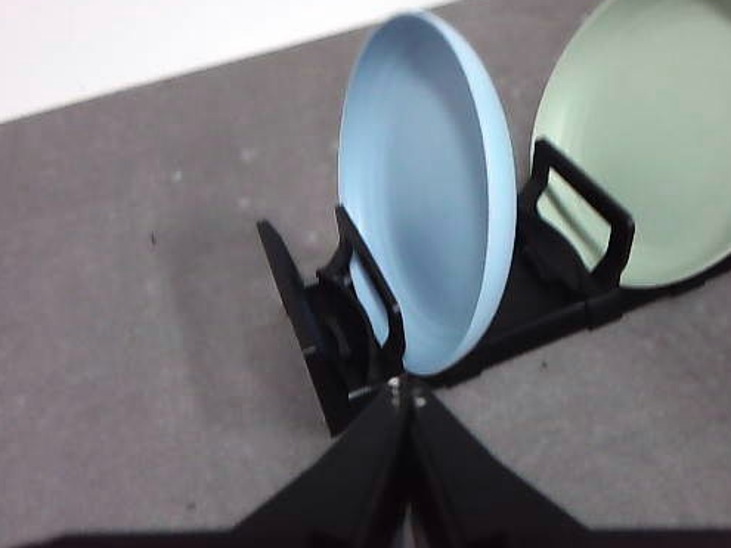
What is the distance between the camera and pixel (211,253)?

Looks like 0.531 m.

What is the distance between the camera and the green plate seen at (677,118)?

Looks like 0.418 m.

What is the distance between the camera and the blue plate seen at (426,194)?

Looks like 0.400 m.

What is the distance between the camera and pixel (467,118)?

Looks like 0.349 m.

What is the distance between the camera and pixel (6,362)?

Looks like 0.479 m.

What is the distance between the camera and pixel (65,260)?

Looks like 0.549 m.

